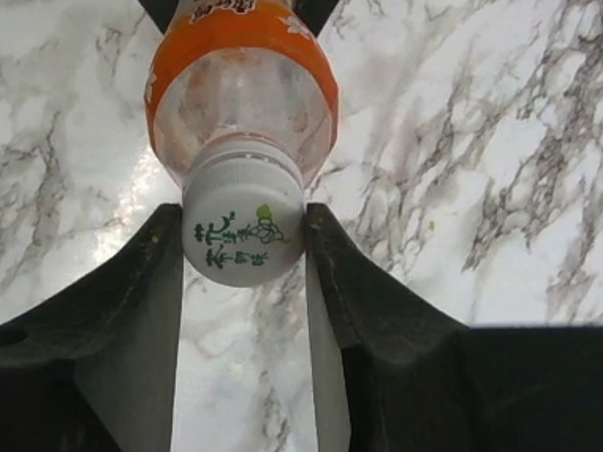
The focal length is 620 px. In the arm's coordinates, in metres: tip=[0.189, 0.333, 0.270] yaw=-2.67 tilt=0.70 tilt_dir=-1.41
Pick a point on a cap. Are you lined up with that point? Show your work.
Cap: at (244, 203)
Where the gripper would land if lowered vertically: (246, 218)
Offset right in the picture ≈ -0.004 m
Offset up in the picture ≈ 0.009 m
Picture right, in the arm's axes = (cos(yaw), sin(yaw)) = (cos(-2.67), sin(-2.67)) = (-0.891, -0.454)
Picture up, in the arm's axes = (-sin(yaw), cos(yaw)) = (0.454, -0.891)
Move = offset right × picture right + offset up × picture up = -0.004 × (-0.891, -0.454) + 0.009 × (0.454, -0.891) = (0.008, -0.006) m
New position = tip + move = (0.189, 0.333) + (0.008, -0.006) = (0.197, 0.327) m
Length of the move = √(0.008² + (-0.006)²) = 0.010 m
Lined up (within 0.02 m)? 0.010 < 0.02, so yes
